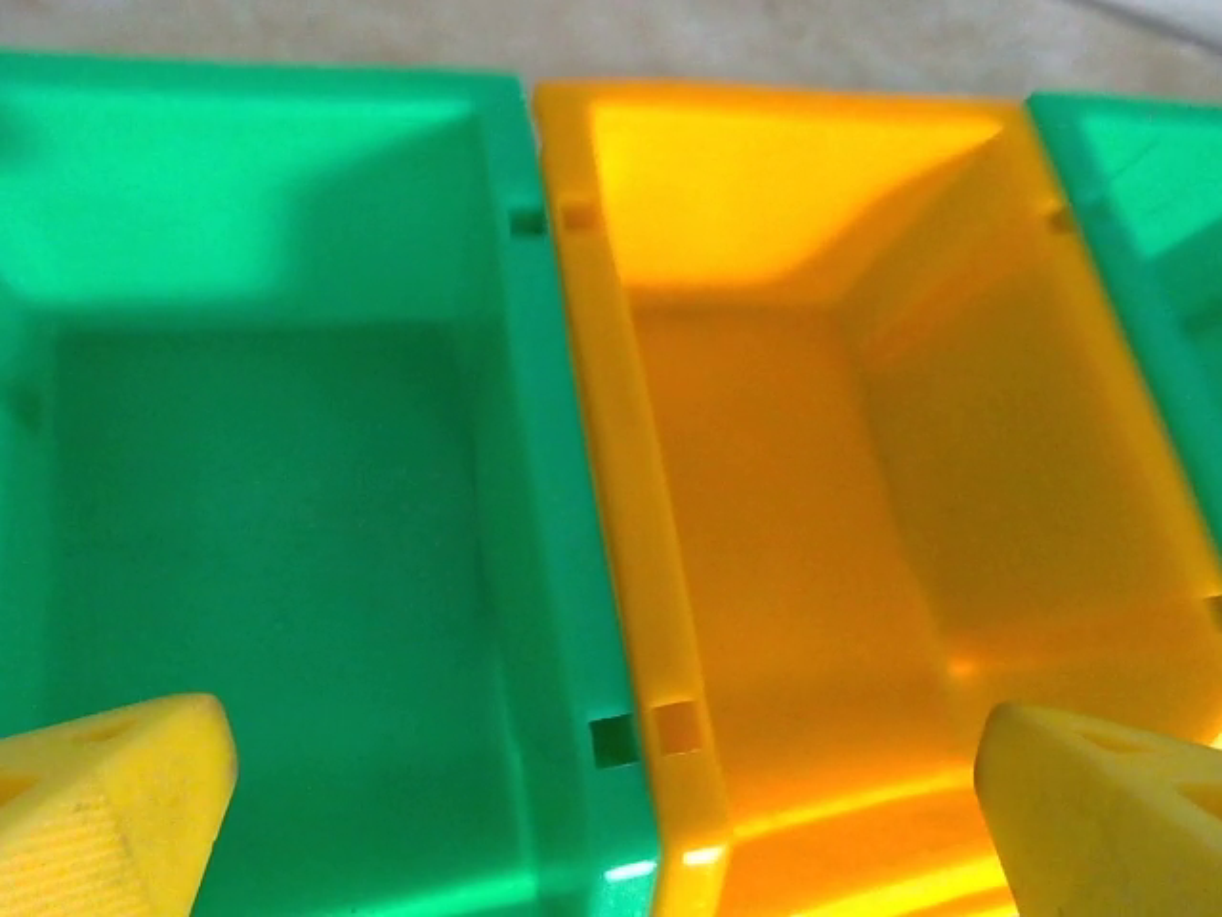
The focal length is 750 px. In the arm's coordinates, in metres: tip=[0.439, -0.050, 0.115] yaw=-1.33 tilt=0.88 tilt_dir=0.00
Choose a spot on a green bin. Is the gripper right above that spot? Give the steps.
Green bin: at (249, 518)
Where the gripper would land: (571, 743)
Error right in the image ≈ -0.063 m
Error up in the image ≈ 0.053 m
Image right, in the arm's axes = (cos(yaw), sin(yaw)) = (cos(-1.33), sin(-1.33)) = (0.238, -0.971)
Image up, in the arm's axes = (-sin(yaw), cos(yaw)) = (0.971, 0.238)
Move = error right × image right + error up × image up = -0.063 × (0.238, -0.971) + 0.053 × (0.971, 0.238) = (0.036, 0.074) m
Goal = tip + move = (0.439, -0.050) + (0.036, 0.074) = (0.475, 0.024) m
Length of the move = √(0.036² + 0.074²) = 0.082 m
Lined up (within 0.02 m)? 0.082 ≥ 0.02, so no
